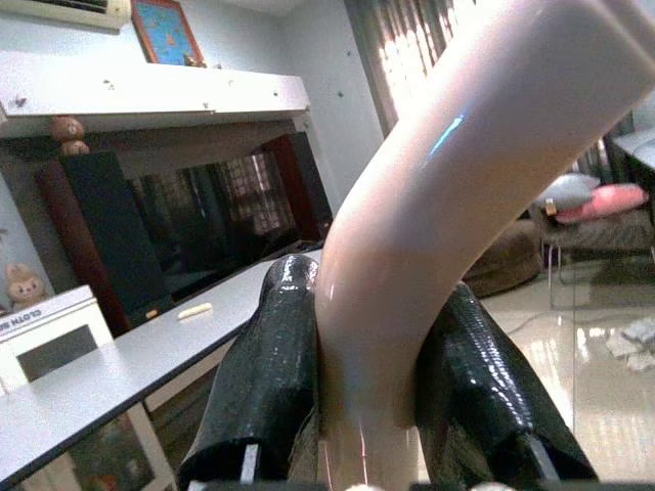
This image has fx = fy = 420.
**Is the point at x=39, y=335 at less than 96 cm from the camera?**
no

**Is the point at x=391, y=472 at less than 3 cm from the camera?**
no

**Is the point at x=614, y=19 at less than 20 cm from the camera?**
yes

**Is the point at x=364, y=369 at less than 20 cm from the camera?**
yes

